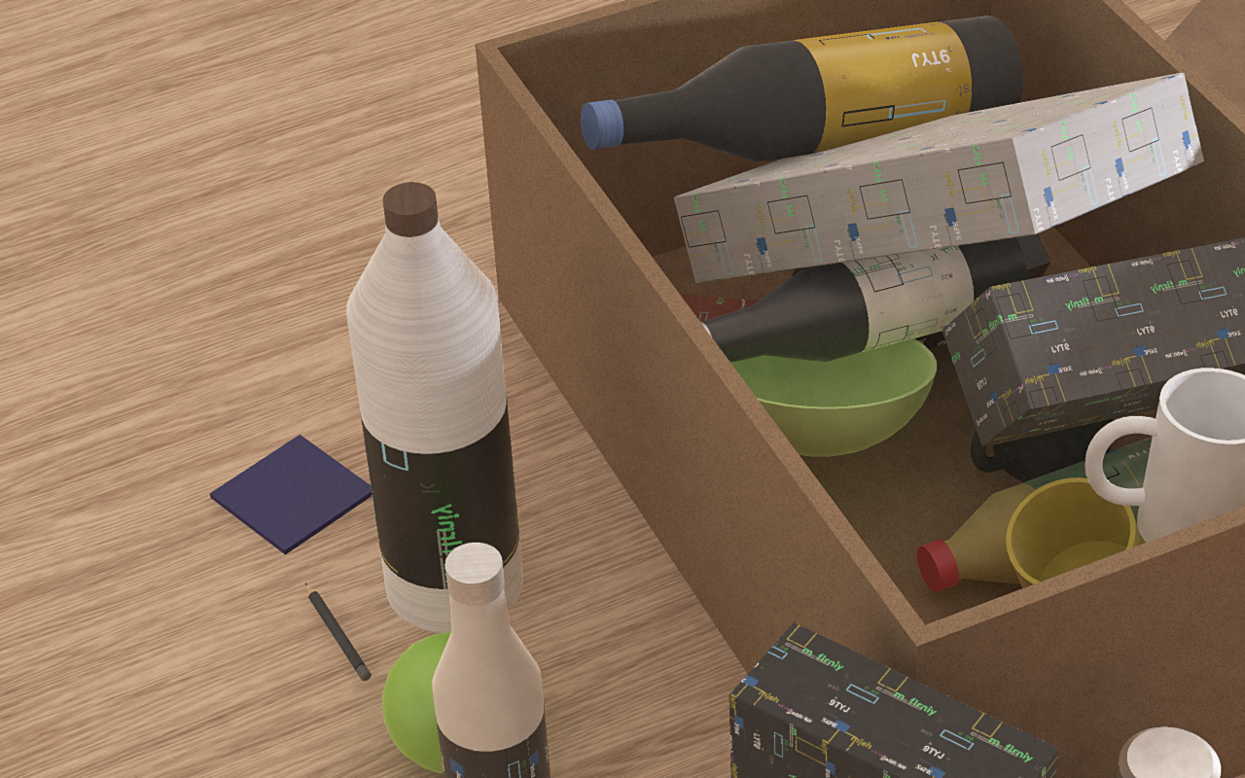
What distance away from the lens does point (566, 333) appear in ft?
5.97

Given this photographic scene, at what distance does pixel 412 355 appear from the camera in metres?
1.56

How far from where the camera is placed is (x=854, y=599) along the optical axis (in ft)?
4.80

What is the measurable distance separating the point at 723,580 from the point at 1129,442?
32.2cm

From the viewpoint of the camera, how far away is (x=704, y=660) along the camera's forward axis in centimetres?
169.2

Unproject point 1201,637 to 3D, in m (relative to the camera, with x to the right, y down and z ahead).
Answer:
(0.317, 0.136, 1.502)

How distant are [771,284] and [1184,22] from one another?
41.6 cm

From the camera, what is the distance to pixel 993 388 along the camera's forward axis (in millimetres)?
1628

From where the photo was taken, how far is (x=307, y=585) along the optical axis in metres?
1.75

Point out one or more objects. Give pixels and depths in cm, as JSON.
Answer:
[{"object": "bottle", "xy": [432, 408], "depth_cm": 159.0}]

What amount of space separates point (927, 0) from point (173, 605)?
0.68 m

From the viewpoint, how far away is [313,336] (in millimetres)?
1934

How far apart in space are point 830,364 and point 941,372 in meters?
0.12

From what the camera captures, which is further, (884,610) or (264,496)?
(264,496)

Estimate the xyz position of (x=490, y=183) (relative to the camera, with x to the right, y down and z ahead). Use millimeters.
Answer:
(-90, -141, 1881)

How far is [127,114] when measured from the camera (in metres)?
2.14

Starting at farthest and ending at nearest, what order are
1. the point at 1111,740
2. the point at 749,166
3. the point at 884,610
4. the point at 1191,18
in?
1. the point at 1191,18
2. the point at 749,166
3. the point at 1111,740
4. the point at 884,610

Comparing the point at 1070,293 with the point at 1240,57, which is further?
the point at 1240,57
